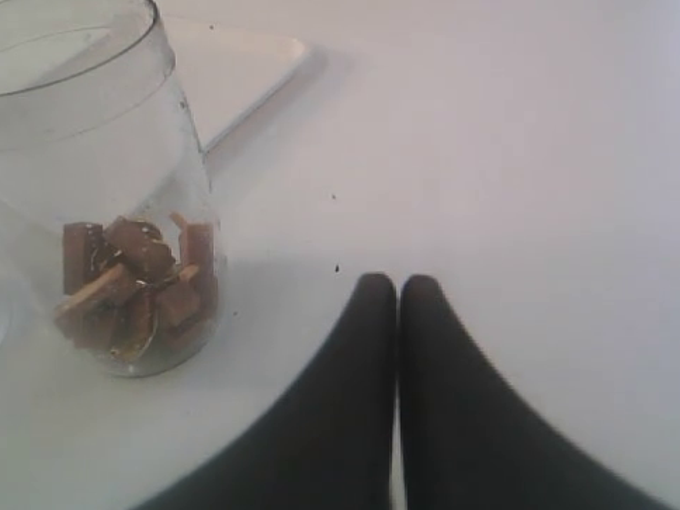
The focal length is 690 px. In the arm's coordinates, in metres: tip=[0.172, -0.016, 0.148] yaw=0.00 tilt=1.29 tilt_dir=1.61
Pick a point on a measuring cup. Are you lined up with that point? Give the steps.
Measuring cup: at (80, 177)
Spot straight below the gripper: below the picture
Gap right in the picture ≈ -0.107 m
Gap up in the picture ≈ 0.107 m
Picture right, in the arm's axes = (cos(yaw), sin(yaw)) = (cos(0.00), sin(0.00)) = (1.000, 0.000)
Picture up, in the arm's axes = (-sin(yaw), cos(yaw)) = (0.000, 1.000)
Move = gap right × picture right + gap up × picture up = -0.107 × (1.000, 0.000) + 0.107 × (0.000, 1.000) = (-0.107, 0.107) m
New position = tip + move = (0.172, -0.016) + (-0.107, 0.107) = (0.065, 0.091) m
Length of the move = √((-0.107)² + 0.107²) = 0.151 m
Lined up (within 0.02 m)? 0.151 ≥ 0.02, so no
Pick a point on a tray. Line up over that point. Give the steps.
Tray: at (243, 65)
Spot straight below the gripper: below the picture
Gap right in the picture ≈ -0.125 m
Gap up in the picture ≈ 0.396 m
Picture right, in the arm's axes = (cos(yaw), sin(yaw)) = (cos(0.00), sin(0.00)) = (1.000, 0.000)
Picture up, in the arm's axes = (-sin(yaw), cos(yaw)) = (0.000, 1.000)
Move = gap right × picture right + gap up × picture up = -0.125 × (1.000, 0.000) + 0.396 × (0.000, 1.000) = (-0.125, 0.396) m
New position = tip + move = (0.172, -0.016) + (-0.125, 0.396) = (0.047, 0.380) m
Length of the move = √((-0.125)² + 0.396²) = 0.415 m
Lined up before the move (within 0.02 m)? 0.415 ≥ 0.02, so no
